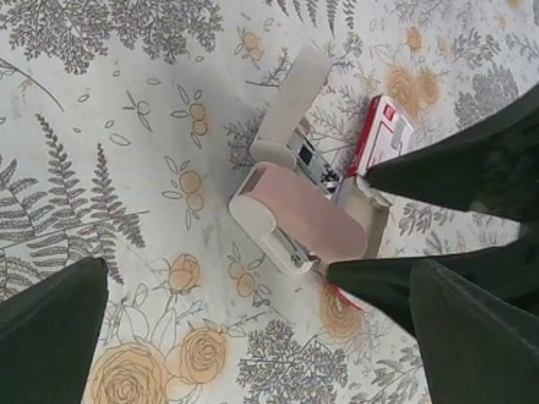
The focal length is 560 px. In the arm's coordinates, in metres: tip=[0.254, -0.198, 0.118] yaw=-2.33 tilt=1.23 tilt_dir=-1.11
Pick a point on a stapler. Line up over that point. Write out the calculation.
Stapler: at (302, 212)
Going straight down, the gripper lands at: (70, 283)
Error right in the image ≈ 0.097 m
Error up in the image ≈ 0.037 m
Image right, in the arm's axes = (cos(yaw), sin(yaw)) = (cos(-2.33), sin(-2.33)) = (-0.688, -0.725)
Image up, in the arm's axes = (-sin(yaw), cos(yaw)) = (0.725, -0.688)
Move = error right × image right + error up × image up = 0.097 × (-0.688, -0.725) + 0.037 × (0.725, -0.688) = (-0.040, -0.096) m
Goal = tip + move = (0.254, -0.198) + (-0.040, -0.096) = (0.214, -0.294) m
Length of the move = √((-0.040)² + (-0.096)²) = 0.104 m
Lined up to begin with (within 0.02 m)? 0.104 ≥ 0.02, so no
